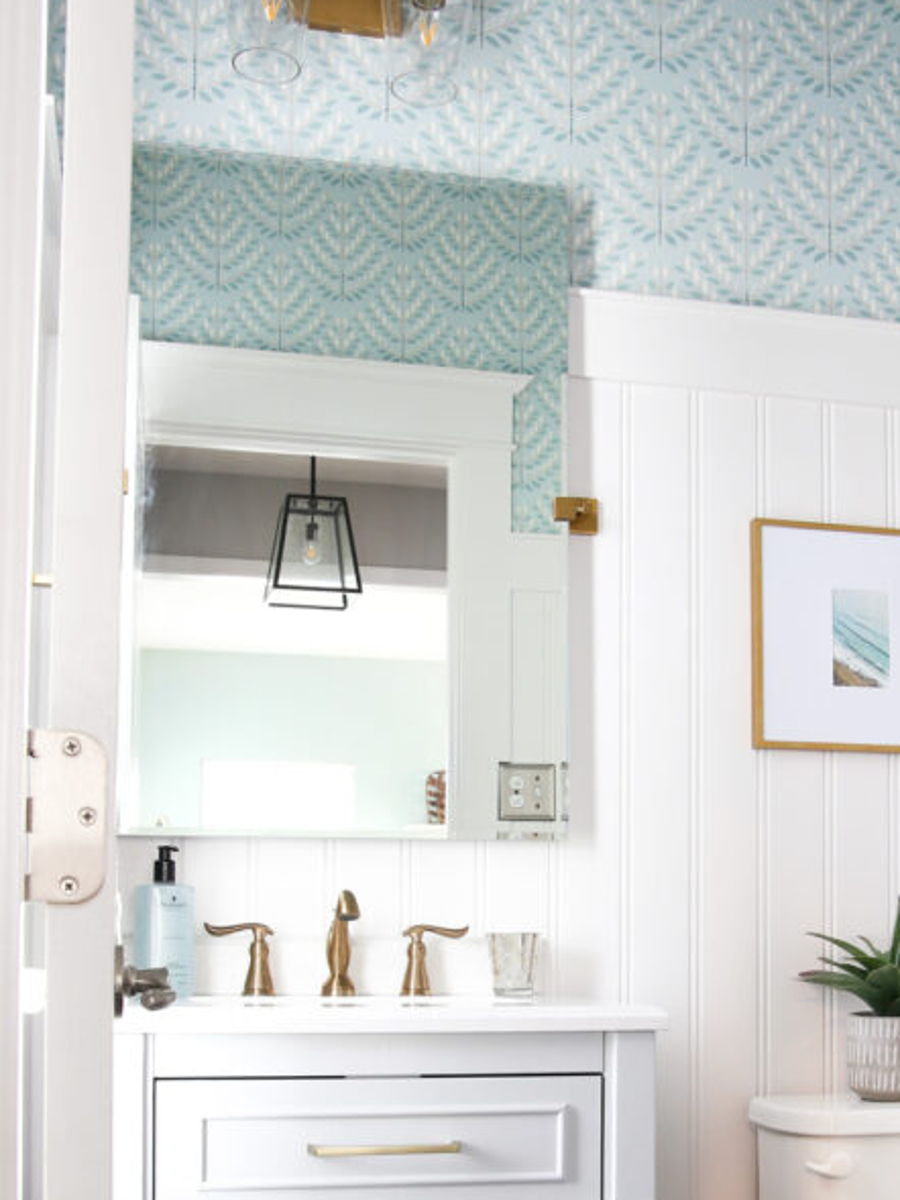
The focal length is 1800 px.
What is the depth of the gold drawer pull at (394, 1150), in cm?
218.6
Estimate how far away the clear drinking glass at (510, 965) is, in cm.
258.2
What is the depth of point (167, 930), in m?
2.47
